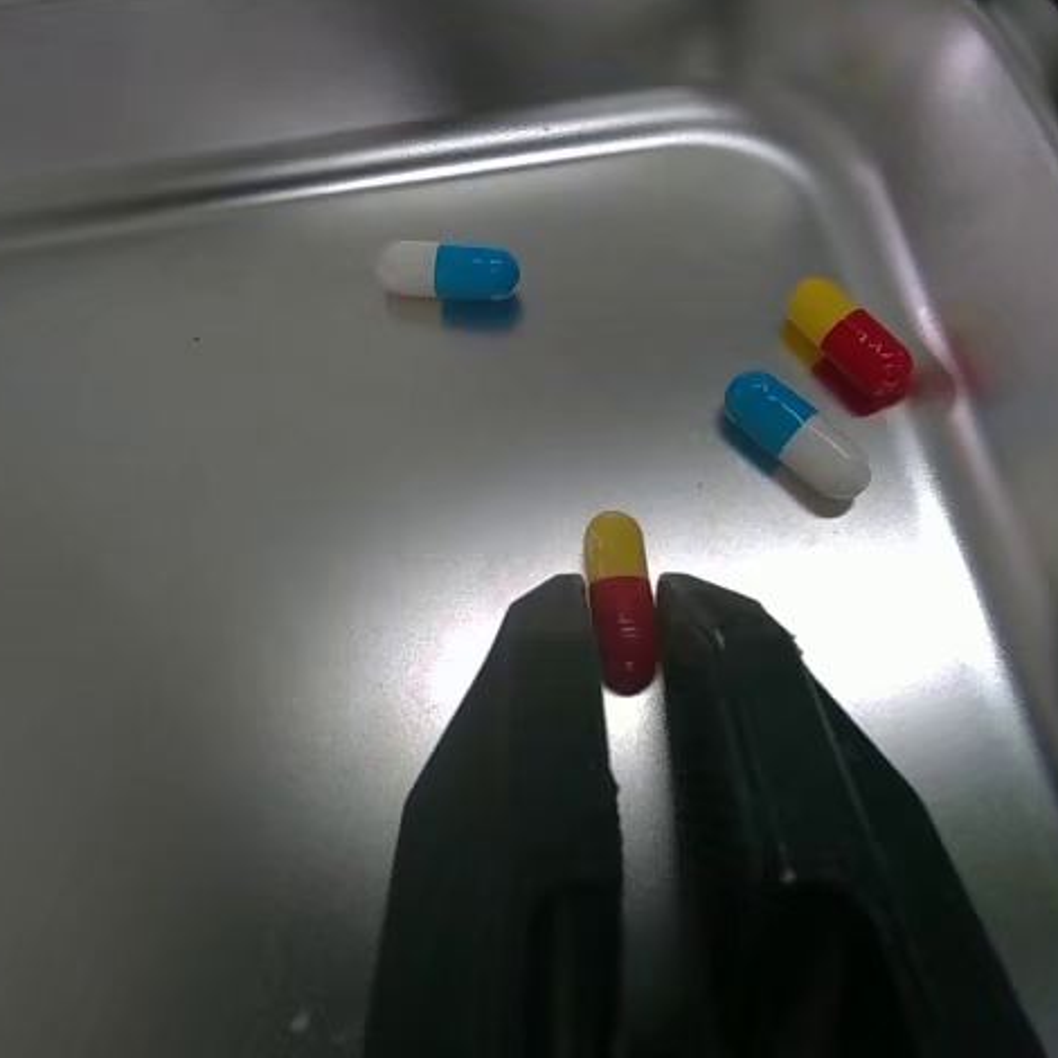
Someone meant to say 'the left one' of the red-and-yellow capsule at pixel 872,359 and the blue-white capsule at pixel 417,269, as the camera sees them, but said 'the right one' by mistake. Which did they intend, the blue-white capsule at pixel 417,269 or the red-and-yellow capsule at pixel 872,359?

the blue-white capsule

If the blue-white capsule at pixel 417,269 tows the red-and-yellow capsule at pixel 872,359 behind it, which way is the pair heading in the image, left or right?

left

